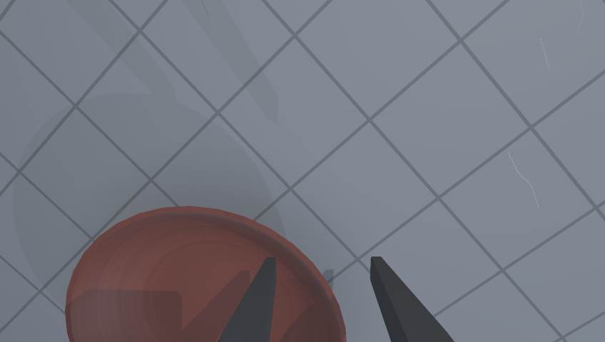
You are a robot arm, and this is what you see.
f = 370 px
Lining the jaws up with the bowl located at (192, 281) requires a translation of 7.5 cm left and 3.4 cm down.
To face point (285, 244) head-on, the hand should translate 1.8 cm left and 0.6 cm up.
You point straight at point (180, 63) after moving 7.2 cm left and 9.2 cm up.
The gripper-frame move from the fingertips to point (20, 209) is 18.0 cm left, 0.7 cm up and 6.0 cm forward.
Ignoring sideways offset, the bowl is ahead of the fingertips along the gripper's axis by 4.7 cm.
